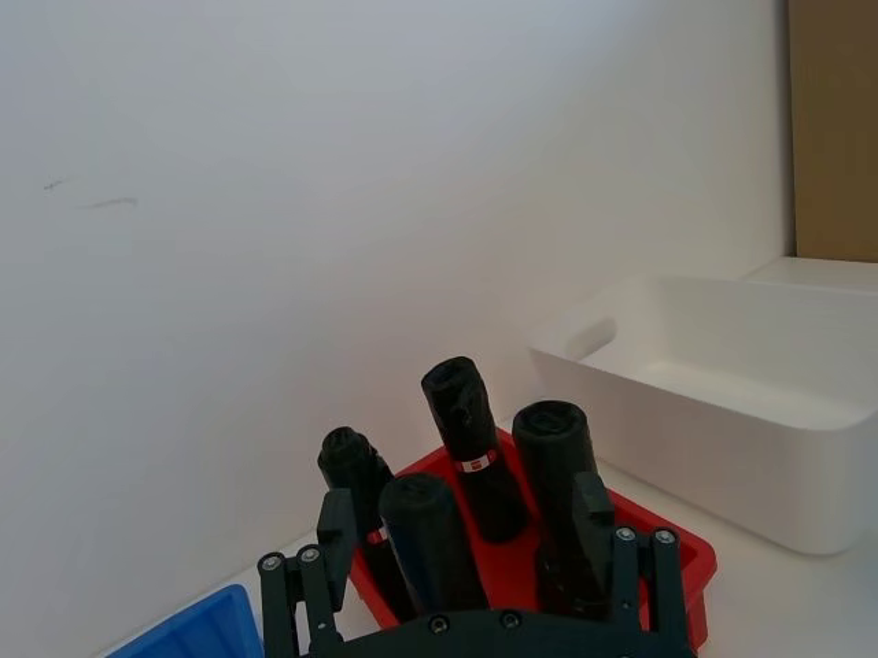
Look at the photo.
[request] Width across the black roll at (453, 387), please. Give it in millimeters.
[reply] Approximately 38 millimeters.
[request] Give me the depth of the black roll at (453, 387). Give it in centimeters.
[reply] Somewhere near 39.2 centimeters.
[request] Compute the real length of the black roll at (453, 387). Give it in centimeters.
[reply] About 15.6 centimeters, I think.
